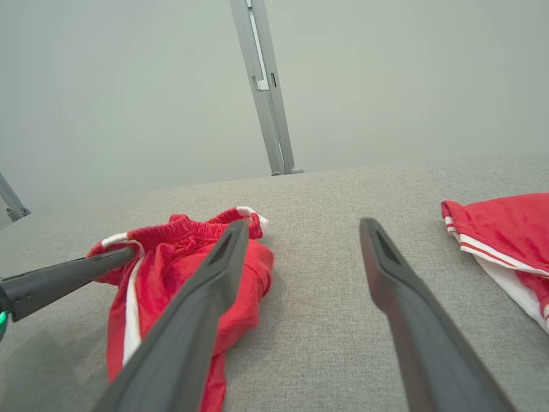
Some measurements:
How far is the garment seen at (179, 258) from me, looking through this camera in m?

The depth is 0.256 metres.

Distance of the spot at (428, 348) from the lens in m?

I'd estimate 0.060 metres.

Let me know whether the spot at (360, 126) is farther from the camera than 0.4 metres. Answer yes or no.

yes

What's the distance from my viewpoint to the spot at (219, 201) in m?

Around 0.442 metres.

